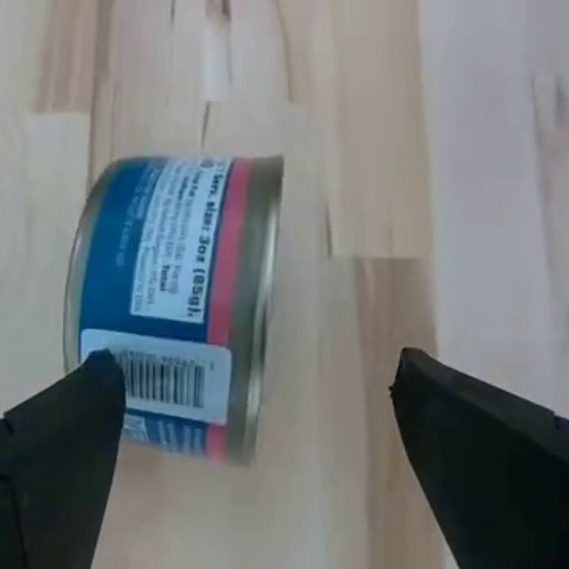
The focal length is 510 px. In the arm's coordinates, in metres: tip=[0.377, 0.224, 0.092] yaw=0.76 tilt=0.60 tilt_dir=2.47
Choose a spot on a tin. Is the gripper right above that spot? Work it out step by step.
Tin: at (171, 305)
Spot straight below the gripper: (257, 378)
Offset right in the picture ≈ -0.018 m
Offset up in the picture ≈ 0.014 m
Picture right, in the arm's axes = (cos(yaw), sin(yaw)) = (cos(0.76), sin(0.76)) = (0.725, 0.689)
Picture up, in the arm's axes = (-sin(yaw), cos(yaw)) = (-0.689, 0.725)
Move = offset right × picture right + offset up × picture up = -0.018 × (0.725, 0.689) + 0.014 × (-0.689, 0.725) = (-0.023, -0.002) m
New position = tip + move = (0.377, 0.224) + (-0.023, -0.002) = (0.354, 0.222) m
Length of the move = √((-0.023)² + (-0.002)²) = 0.023 m
Lined up (within 0.02 m)? 0.023 ≥ 0.02, so no
